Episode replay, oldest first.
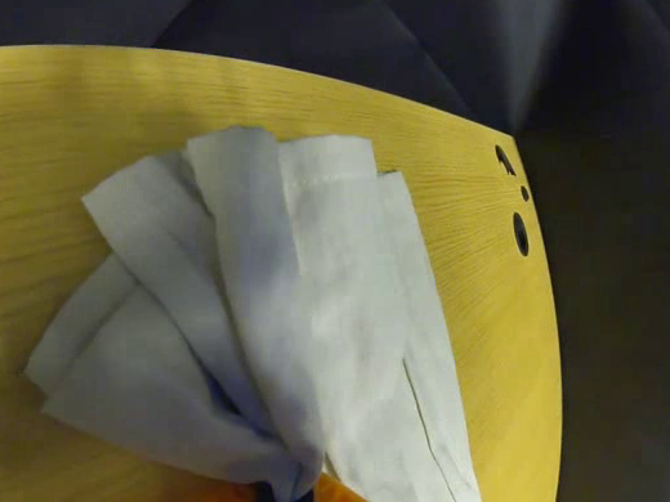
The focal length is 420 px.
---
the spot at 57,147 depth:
10.3 centimeters
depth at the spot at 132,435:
9.6 centimeters
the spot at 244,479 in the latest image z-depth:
10.7 centimeters
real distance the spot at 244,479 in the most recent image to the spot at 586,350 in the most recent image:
56.0 centimeters
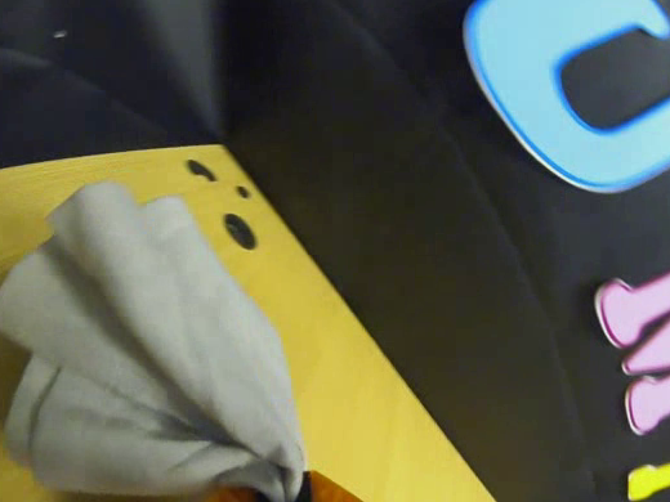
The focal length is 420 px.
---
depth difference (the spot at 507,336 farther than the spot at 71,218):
38.9 centimeters
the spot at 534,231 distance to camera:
44.1 centimeters
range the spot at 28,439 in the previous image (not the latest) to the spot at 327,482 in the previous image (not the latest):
9.3 centimeters
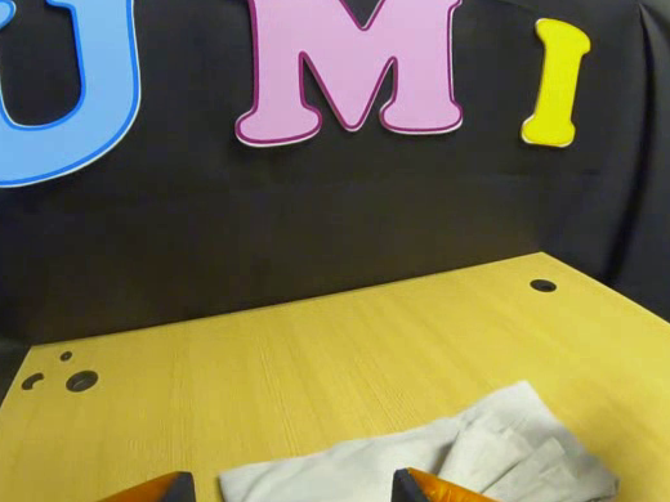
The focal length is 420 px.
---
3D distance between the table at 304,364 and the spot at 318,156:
34.5 centimeters
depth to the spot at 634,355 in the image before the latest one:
42.3 centimeters
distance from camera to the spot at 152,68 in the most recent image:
37.0 centimeters
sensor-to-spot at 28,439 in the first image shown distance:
7.8 centimeters
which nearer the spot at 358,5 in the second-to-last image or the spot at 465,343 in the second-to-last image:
the spot at 358,5 in the second-to-last image
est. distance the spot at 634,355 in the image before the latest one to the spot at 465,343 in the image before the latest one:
24.6 centimeters
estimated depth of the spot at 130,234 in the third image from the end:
11.0 centimeters
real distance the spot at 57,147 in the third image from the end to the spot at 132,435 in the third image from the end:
10.3 centimeters
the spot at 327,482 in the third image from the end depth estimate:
11.3 centimeters
